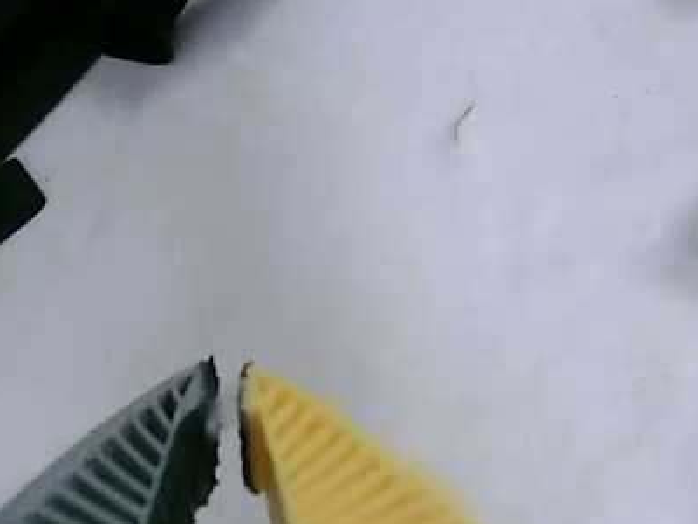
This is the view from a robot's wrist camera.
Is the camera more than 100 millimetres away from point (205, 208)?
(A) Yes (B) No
A

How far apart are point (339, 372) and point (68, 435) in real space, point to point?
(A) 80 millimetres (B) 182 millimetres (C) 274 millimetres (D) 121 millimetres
A

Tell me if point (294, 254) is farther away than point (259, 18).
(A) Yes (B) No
B

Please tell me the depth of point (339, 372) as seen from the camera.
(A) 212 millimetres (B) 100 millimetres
A

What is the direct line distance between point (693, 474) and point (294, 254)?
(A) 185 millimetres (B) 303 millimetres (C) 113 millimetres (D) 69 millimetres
C

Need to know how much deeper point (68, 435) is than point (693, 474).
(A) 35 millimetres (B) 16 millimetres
A

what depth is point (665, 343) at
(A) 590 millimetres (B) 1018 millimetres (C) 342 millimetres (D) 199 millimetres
D

